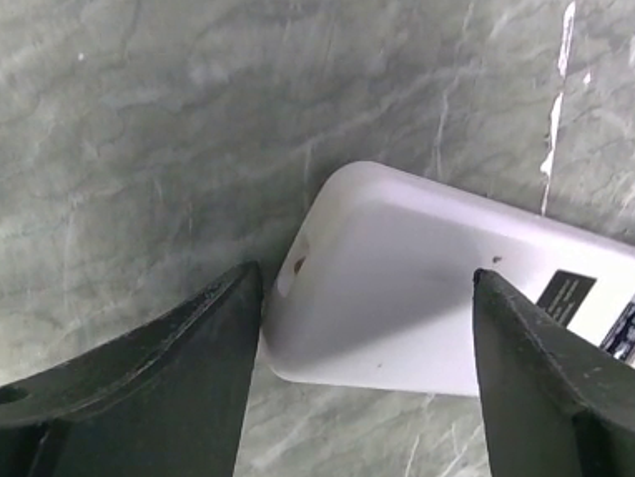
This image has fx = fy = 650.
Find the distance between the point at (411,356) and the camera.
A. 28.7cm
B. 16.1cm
B
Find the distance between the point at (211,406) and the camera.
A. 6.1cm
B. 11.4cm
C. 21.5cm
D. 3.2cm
B
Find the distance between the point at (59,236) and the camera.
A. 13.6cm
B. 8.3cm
A
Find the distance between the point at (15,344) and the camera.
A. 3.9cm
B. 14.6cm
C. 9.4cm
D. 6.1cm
B
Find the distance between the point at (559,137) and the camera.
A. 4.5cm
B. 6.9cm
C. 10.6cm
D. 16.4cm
D
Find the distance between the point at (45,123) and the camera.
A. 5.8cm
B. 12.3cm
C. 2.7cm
B
